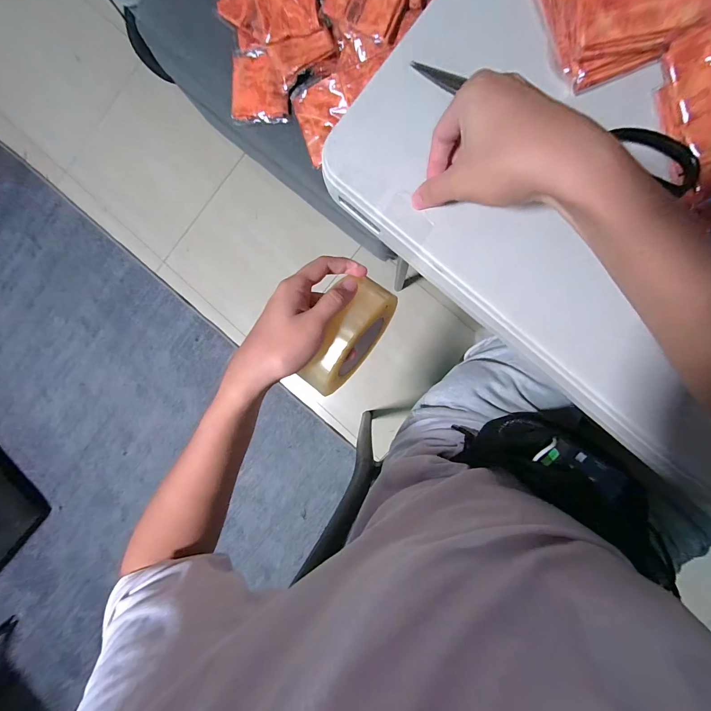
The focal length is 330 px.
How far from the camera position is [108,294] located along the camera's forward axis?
1.189 m

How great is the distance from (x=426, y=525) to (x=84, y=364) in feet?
4.761

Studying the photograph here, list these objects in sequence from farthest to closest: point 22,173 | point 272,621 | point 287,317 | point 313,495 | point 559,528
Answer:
point 22,173 > point 313,495 > point 559,528 > point 287,317 > point 272,621

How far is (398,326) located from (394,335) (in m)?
0.030

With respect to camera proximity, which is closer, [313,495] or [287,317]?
[287,317]

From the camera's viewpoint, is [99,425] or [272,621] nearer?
[272,621]

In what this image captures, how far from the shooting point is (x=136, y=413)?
1.212 meters

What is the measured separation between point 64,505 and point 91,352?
605mm

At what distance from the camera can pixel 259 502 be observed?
3.797 feet

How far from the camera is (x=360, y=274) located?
1.064 ft

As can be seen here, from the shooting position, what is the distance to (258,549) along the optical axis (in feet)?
3.790

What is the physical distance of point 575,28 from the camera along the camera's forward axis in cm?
25.7

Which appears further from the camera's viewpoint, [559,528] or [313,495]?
[313,495]

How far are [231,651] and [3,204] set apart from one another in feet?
6.033

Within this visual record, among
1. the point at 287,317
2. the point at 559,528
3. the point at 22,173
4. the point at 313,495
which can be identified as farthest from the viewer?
the point at 22,173

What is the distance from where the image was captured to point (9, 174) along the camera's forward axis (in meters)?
1.226

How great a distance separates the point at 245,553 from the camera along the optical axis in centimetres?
116.3

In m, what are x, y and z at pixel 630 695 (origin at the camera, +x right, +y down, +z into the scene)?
(0.146, 0.180, 0.174)

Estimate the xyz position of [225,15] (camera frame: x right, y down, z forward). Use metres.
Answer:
(-0.256, -0.673, 0.644)

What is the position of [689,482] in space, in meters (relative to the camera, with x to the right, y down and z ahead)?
(0.296, 0.112, 0.289)

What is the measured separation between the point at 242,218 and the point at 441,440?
3.291 ft

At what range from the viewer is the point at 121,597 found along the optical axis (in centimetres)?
27.2

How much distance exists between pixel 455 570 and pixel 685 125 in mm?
386
